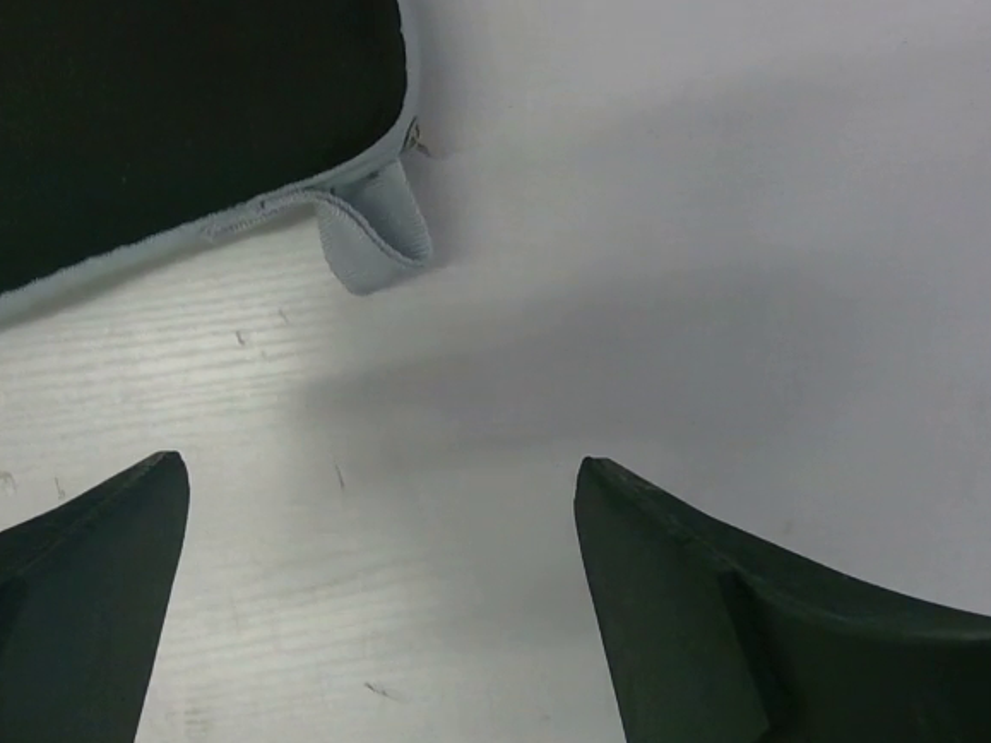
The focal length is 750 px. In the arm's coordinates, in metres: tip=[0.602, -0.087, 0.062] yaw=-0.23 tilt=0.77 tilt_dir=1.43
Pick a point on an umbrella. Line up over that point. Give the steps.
Umbrella: pixel (17, 141)
Going straight down, the gripper lands at: (398, 429)
Offset right in the image ≈ -0.073 m
Offset up in the image ≈ 0.065 m
Image right, in the arm's axes = (cos(yaw), sin(yaw)) = (cos(-0.23), sin(-0.23)) = (0.974, -0.228)
Image up, in the arm's axes = (-sin(yaw), cos(yaw)) = (0.228, 0.974)
Move = offset right * image right + offset up * image up = -0.073 * (0.974, -0.228) + 0.065 * (0.228, 0.974) = (-0.056, 0.080) m
New position = tip + move = (0.602, -0.087) + (-0.056, 0.080) = (0.546, -0.007) m
Length of the move = sqrt((-0.056)^2 + 0.080^2) = 0.098 m
Lined up already (within 0.02 m)? 0.098 >= 0.02, so no
